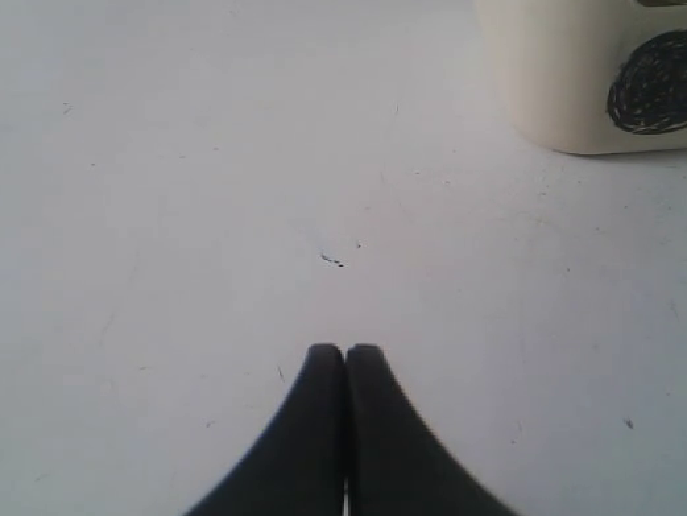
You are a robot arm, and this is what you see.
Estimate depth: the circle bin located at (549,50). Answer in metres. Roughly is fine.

0.33 metres

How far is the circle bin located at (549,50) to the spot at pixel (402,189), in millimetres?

106 millimetres

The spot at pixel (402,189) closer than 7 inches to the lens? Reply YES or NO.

NO

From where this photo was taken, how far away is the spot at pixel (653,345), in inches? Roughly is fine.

11 inches

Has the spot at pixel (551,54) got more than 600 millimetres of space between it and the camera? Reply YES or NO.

NO

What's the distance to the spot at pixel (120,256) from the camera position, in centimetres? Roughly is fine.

35 centimetres

